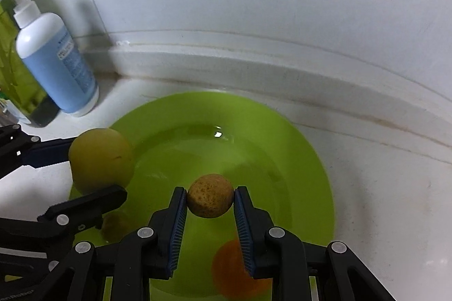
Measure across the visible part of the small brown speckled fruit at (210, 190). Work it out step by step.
Real size ≈ 2.6 cm
Endpoints: (210, 173), (210, 218)
Size in the image = 218 - 173 = 45 px
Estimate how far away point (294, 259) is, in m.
0.061
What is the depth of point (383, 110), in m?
0.174
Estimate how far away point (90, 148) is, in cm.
12.0
